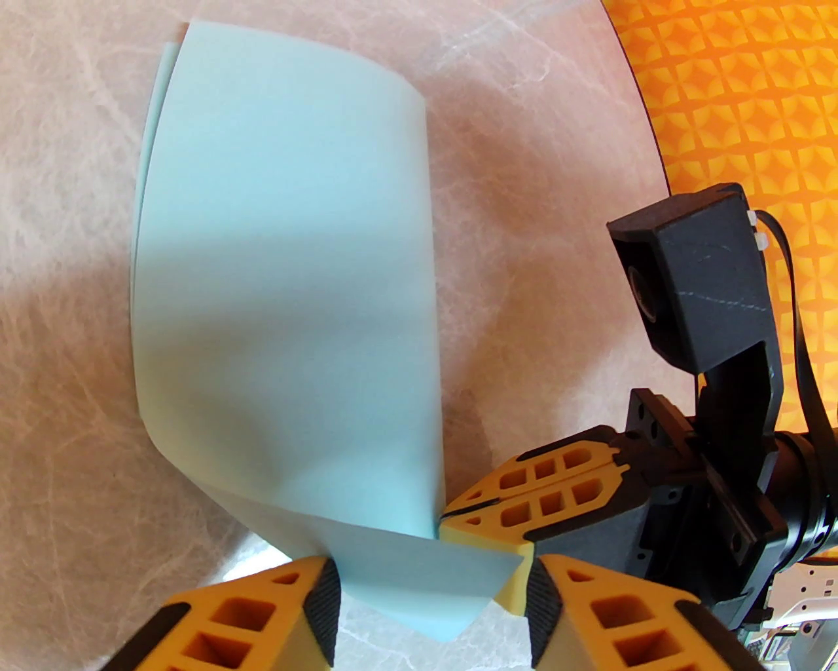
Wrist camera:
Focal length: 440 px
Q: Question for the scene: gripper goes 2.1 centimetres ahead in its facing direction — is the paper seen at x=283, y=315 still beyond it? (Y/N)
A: Y.
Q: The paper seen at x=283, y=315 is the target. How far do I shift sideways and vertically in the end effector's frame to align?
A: Move the gripper 3 centimetres to the left and 4 centimetres up.
